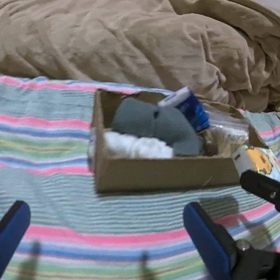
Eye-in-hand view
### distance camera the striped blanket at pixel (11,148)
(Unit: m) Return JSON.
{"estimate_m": 0.222}

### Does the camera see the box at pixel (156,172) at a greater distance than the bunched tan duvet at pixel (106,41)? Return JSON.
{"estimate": false}

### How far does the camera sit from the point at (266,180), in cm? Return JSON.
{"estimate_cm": 13.4}

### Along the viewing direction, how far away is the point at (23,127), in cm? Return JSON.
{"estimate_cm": 24.3}

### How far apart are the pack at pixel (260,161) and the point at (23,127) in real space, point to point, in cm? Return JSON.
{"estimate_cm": 30.1}

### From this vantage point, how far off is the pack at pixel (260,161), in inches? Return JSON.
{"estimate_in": 6.4}

